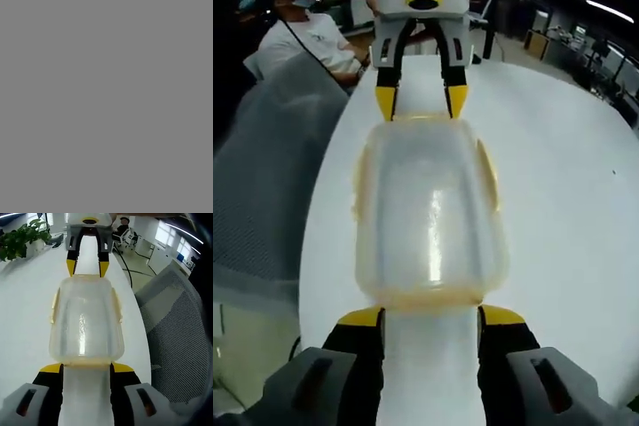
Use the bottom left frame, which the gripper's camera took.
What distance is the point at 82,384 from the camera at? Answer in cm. 15.0 centimetres
